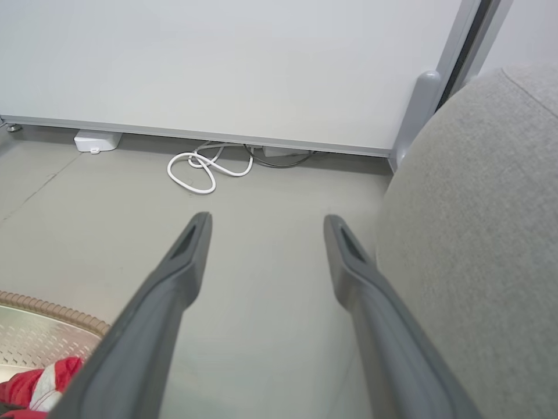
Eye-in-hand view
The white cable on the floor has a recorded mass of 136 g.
How far away from the viewer does pixel 245,70 sit?
~0.524 metres
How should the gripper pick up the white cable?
Grasp a loop of it gently and lift slowly, without pulling hard in case it is attached to something.
How do pixel 550,337 and pixel 286,342 compare, which is closer to the camera?
pixel 550,337
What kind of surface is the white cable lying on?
It is lying on a smooth, light grey floor.
How far is the seat at 511,233 from where the picture was taken?
~0.150 metres
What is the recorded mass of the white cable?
136 g
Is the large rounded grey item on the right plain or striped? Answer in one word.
Plain
